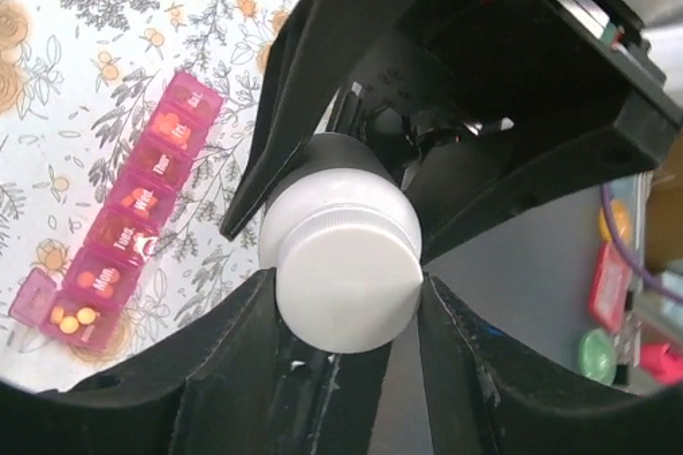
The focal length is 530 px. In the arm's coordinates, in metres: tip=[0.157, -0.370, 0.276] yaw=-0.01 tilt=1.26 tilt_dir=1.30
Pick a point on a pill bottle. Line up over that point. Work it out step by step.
Pill bottle: at (342, 229)
Spot straight below the gripper: (349, 285)
Error right in the picture ≈ -0.015 m
Error up in the picture ≈ 0.010 m
Picture right, in the arm's axes = (cos(yaw), sin(yaw)) = (cos(-0.01), sin(-0.01)) = (1.000, -0.010)
Picture up, in the arm's axes = (-sin(yaw), cos(yaw)) = (0.010, 1.000)
Move = error right × picture right + error up × picture up = -0.015 × (1.000, -0.010) + 0.010 × (0.010, 1.000) = (-0.015, 0.010) m
Target = tip + move = (0.157, -0.370) + (-0.015, 0.010) = (0.142, -0.360) m
Length of the move = √((-0.015)² + 0.010²) = 0.018 m
Lined up already (within 0.02 m)? 0.018 < 0.02, so yes
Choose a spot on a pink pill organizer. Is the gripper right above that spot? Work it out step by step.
Pink pill organizer: at (78, 311)
Spot straight below the gripper: (349, 285)
Error right in the picture ≈ -0.024 m
Error up in the picture ≈ 0.013 m, ignoring height (the point only appears below the landing spot because of the viewpoint)
Picture right, in the arm's axes = (cos(yaw), sin(yaw)) = (cos(-0.01), sin(-0.01)) = (1.000, -0.010)
Picture up, in the arm's axes = (-sin(yaw), cos(yaw)) = (0.010, 1.000)
Move = error right × picture right + error up × picture up = -0.024 × (1.000, -0.010) + 0.013 × (0.010, 1.000) = (-0.024, 0.013) m
Target = tip + move = (0.157, -0.370) + (-0.024, 0.013) = (0.133, -0.357) m
Length of the move = √((-0.024)² + 0.013²) = 0.027 m
Lined up (within 0.02 m)? 0.027 ≥ 0.02, so no
